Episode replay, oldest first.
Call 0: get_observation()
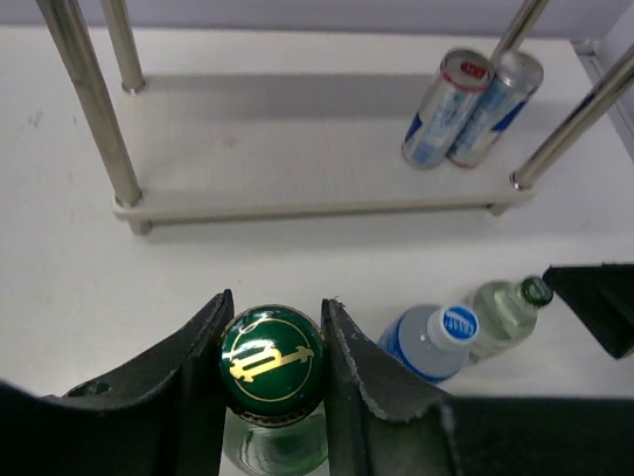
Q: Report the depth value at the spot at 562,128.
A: 0.487 metres.
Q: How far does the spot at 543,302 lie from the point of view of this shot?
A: 0.380 metres.
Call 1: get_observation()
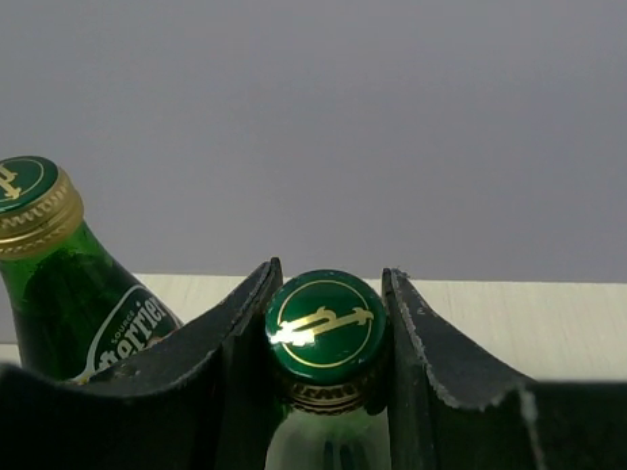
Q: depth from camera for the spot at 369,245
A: 0.567 metres.
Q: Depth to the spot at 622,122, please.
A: 0.435 metres.
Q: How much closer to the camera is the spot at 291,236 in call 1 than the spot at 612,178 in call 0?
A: 0.121 metres.
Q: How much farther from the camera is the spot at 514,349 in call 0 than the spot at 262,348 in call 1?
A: 0.433 metres.
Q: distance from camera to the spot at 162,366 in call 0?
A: 0.085 metres.
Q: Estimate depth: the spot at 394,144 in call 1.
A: 0.474 metres.
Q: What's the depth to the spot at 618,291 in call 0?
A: 0.308 metres.
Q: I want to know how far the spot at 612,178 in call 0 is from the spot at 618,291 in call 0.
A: 0.463 metres.
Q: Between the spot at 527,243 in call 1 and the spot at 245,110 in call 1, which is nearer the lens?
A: The spot at 245,110 in call 1.
